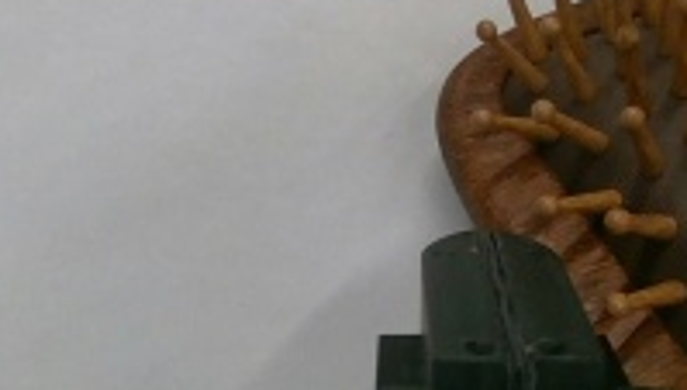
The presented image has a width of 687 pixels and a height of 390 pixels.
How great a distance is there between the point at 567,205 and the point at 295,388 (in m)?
0.048

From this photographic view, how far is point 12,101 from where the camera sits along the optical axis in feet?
0.499

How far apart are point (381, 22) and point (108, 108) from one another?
56 millimetres

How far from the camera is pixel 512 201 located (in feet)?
0.333

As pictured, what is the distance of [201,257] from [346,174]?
1.13 inches

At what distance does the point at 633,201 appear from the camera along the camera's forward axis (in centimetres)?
9.9

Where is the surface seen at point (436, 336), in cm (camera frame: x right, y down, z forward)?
(0.9, 1.4, 7.2)

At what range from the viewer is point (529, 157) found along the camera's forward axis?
0.343 feet

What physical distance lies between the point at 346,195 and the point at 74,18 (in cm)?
7.5

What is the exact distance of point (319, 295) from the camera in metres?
0.120

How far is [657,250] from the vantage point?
0.310 feet

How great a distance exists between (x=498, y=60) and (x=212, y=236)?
56 mm

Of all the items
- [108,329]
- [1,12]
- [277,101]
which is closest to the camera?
[108,329]

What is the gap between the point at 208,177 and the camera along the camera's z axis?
0.447ft

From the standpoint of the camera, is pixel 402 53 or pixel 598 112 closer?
pixel 598 112

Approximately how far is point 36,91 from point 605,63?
107 mm

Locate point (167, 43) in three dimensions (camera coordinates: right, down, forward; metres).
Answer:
(-0.035, -0.030, 0.157)

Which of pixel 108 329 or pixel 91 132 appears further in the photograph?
pixel 91 132

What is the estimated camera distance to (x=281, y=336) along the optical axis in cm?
11.7

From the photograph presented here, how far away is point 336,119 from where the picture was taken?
0.462 ft

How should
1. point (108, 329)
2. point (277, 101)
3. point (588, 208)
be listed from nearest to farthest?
point (588, 208) < point (108, 329) < point (277, 101)

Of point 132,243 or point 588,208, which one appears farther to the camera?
point 132,243

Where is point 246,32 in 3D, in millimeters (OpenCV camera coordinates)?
(-19, -32, 156)
